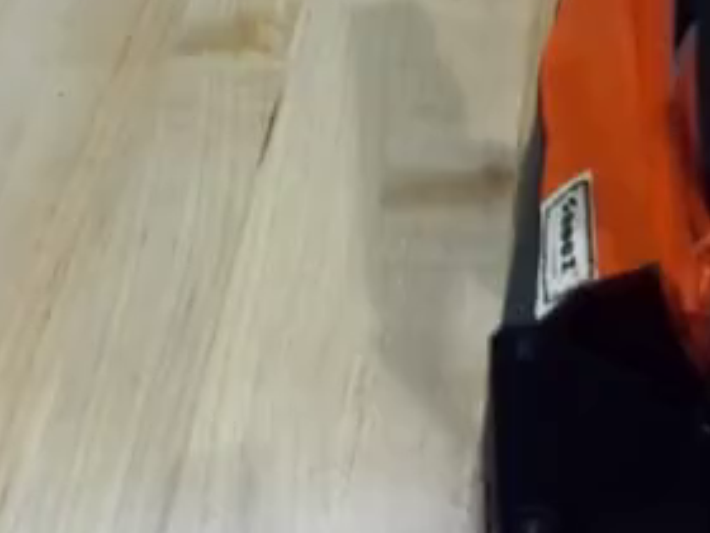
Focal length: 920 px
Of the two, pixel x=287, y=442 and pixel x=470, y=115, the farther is pixel x=470, y=115.
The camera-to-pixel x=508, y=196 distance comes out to 31.4cm.
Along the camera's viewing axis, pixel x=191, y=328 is 31.0cm out.
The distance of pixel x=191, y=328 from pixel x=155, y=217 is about 4.6cm.
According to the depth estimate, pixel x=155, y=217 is 33.1cm from the camera.
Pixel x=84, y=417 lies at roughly 30.1cm from the camera.
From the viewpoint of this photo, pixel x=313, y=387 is 29.4cm away.
